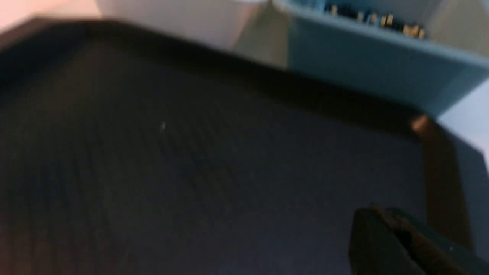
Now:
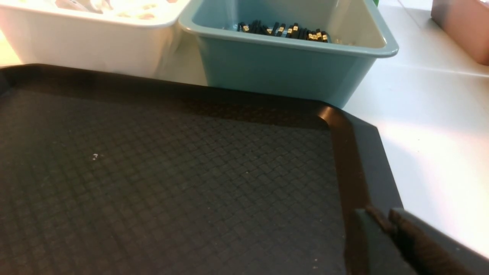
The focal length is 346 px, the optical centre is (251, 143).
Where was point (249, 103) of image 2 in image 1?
[330, 95]
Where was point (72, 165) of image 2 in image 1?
[139, 131]
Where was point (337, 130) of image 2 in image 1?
[430, 143]
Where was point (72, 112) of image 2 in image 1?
[145, 75]
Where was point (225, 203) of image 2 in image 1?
[294, 204]
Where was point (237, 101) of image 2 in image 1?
[317, 91]
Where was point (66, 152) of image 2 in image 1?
[135, 117]
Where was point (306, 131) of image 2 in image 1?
[393, 138]
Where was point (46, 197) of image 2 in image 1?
[109, 161]
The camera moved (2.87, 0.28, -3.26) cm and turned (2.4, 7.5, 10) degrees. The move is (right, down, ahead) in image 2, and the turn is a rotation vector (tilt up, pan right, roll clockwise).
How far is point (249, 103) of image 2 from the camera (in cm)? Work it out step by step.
Match in image 1: (330, 95)
Lens distortion: small
Corrected for the turn = (330, 95) rotated by (-2.4, -7.5, -10) degrees = (275, 102)
Disparity in x = 275 - 249 = 26 px
Pixels from centre = 275 - 251 = 24 px
Depth = (focal length · move right - pixels from centre · move ahead) / disparity = (346 · 2.87 - 24 · (-3.26)) / 26 = (993.02 - (-78.24)) / 26 = 1071.26 / 26 = 41.2 cm
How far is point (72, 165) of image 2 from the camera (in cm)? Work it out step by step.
Match in image 1: (139, 131)
Lens distortion: small
Corrected for the turn = (139, 131) rotated by (-2.4, -7.5, -10) degrees = (87, 170)
Disparity in x = 87 - 72 = 15 px
Pixels from centre = 87 - 251 = -164 px
Depth = (focal length · move right - pixels from centre · move ahead) / disparity = (346 · 2.87 - (-164) · (-3.26)) / 15 = (993.02 - 534.64) / 15 = 458.38 / 15 = 30.6 cm
